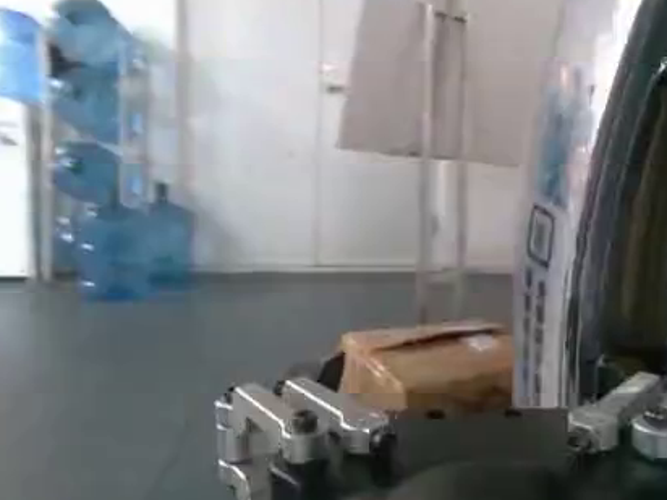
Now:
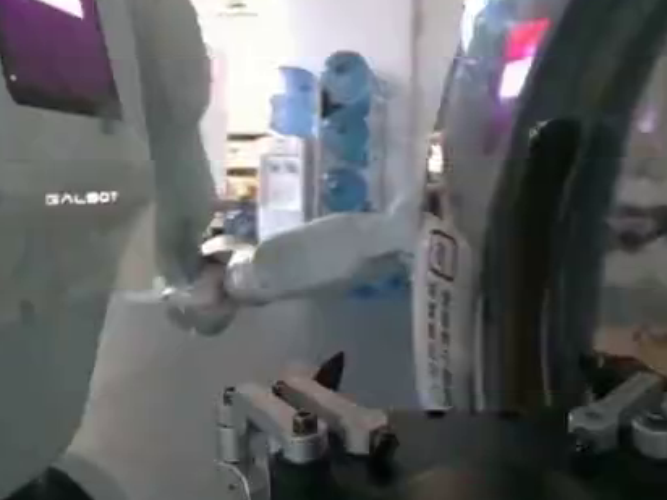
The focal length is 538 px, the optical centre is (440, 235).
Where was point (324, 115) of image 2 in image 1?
[54, 75]
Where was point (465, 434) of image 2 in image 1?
on the gripper
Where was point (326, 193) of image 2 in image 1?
[61, 173]
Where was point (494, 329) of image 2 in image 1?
moved
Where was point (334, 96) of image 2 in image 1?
[67, 51]
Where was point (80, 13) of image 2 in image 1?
out of view
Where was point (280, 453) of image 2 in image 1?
on the gripper
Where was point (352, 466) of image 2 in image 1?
on the gripper
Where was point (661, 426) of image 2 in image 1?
on the gripper
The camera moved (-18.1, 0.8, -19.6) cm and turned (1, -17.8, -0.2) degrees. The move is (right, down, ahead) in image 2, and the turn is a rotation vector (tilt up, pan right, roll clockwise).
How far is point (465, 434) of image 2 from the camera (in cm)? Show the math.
Match in image 1: it moves with the camera, so can't triangulate
Depth ≈ 14.0 cm
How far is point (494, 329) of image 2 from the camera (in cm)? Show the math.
Match in image 1: it moved, so can't triangulate
Depth ≈ 19.7 cm
